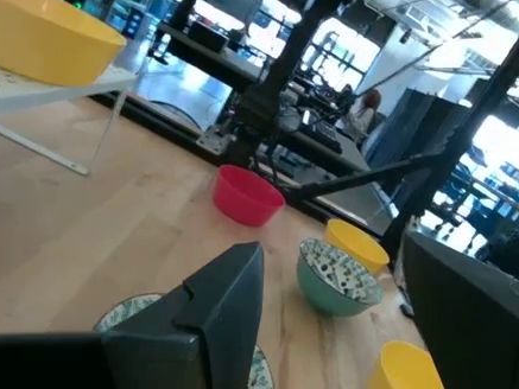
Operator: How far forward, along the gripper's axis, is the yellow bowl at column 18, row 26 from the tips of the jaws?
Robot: That'd be 16.3 cm.
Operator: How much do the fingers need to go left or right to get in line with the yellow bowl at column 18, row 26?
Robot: For the yellow bowl at column 18, row 26: 18.6 cm left.
